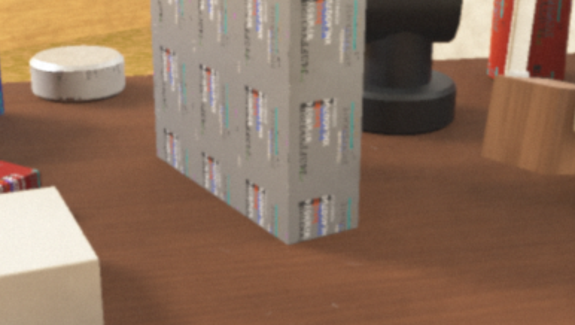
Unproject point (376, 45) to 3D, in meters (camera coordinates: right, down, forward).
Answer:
(0.073, -0.096, 0.819)

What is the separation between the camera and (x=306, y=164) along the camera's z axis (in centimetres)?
60.2

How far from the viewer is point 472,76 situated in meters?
0.997

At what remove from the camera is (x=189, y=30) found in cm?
67.8

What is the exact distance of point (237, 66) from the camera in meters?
0.629

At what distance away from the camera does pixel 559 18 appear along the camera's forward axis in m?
0.933

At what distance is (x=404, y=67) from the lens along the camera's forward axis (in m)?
0.818

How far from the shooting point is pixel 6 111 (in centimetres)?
87.7

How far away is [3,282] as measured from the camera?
0.479 meters
